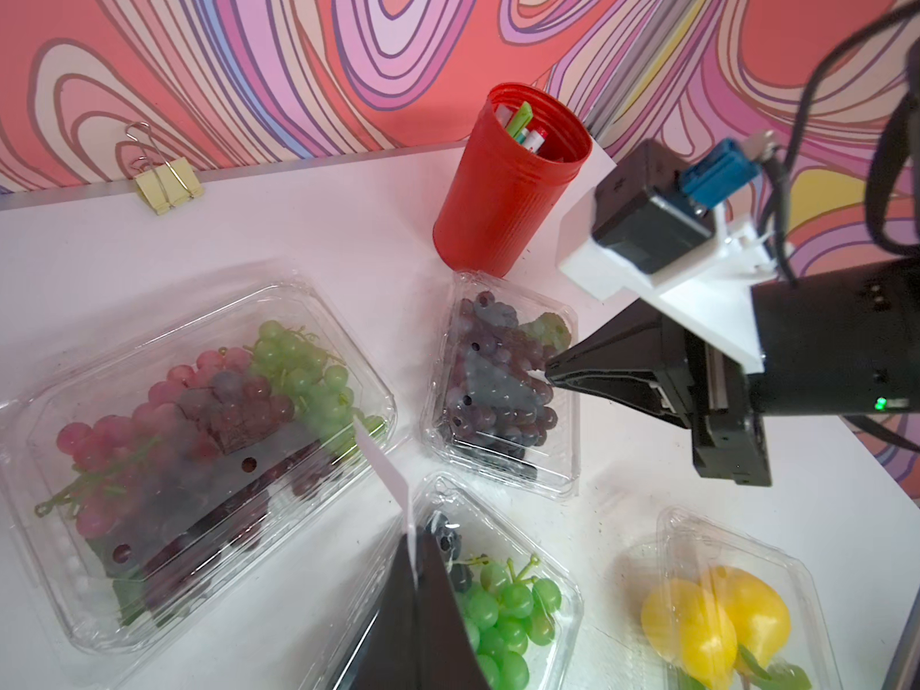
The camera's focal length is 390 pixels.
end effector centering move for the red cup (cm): 8.7 to the right / 4.7 up
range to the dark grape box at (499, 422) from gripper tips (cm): 21.2
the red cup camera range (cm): 35.1
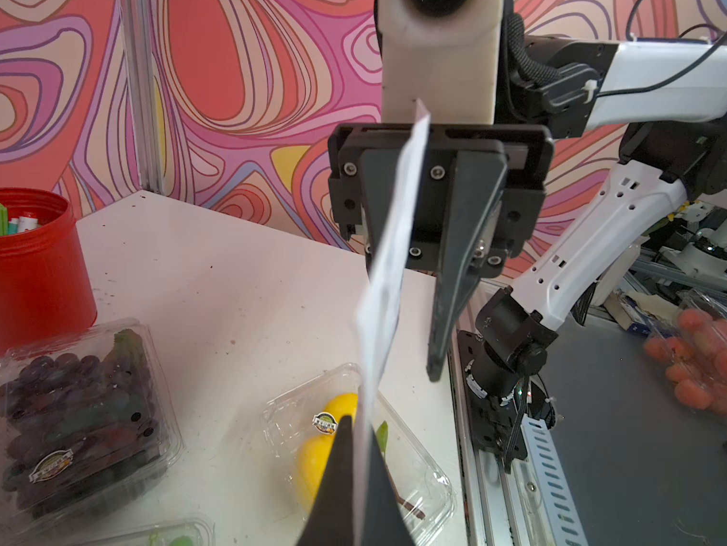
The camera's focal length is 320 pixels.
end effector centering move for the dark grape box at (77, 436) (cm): 22.3 to the left / 15.5 down
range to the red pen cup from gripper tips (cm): 42.3
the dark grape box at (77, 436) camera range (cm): 26.1
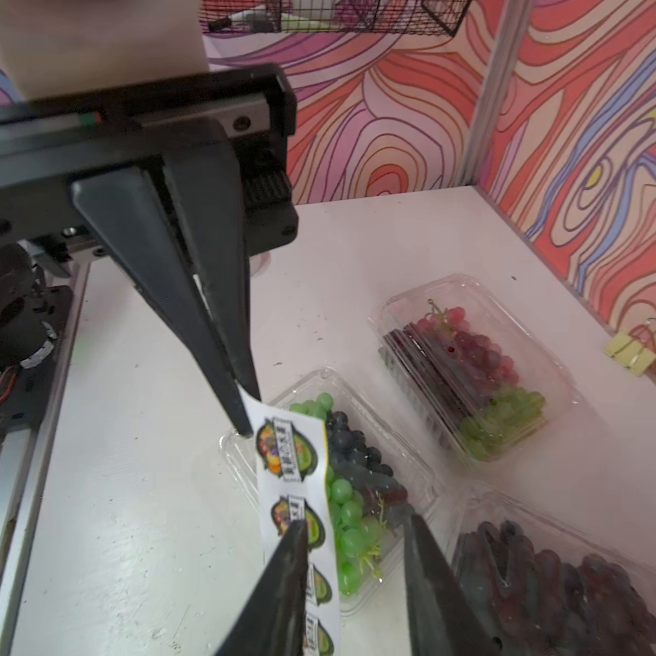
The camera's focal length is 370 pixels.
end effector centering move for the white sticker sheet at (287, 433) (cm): 2.2 to the left / 1.4 up
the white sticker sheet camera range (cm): 10.7
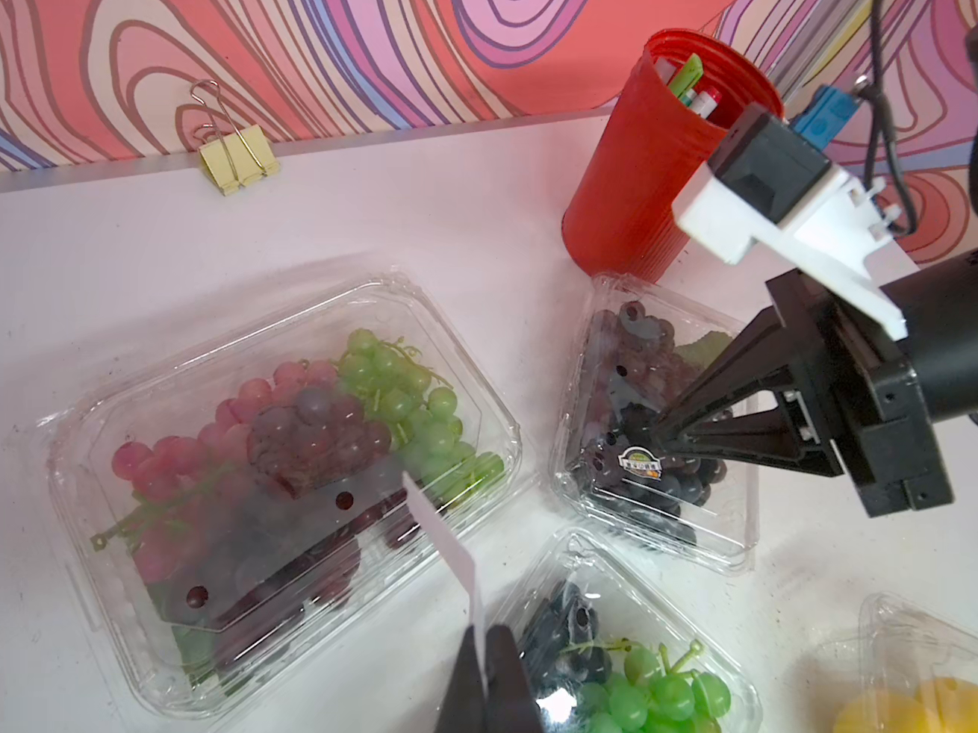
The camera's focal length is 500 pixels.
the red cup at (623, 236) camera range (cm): 40.9
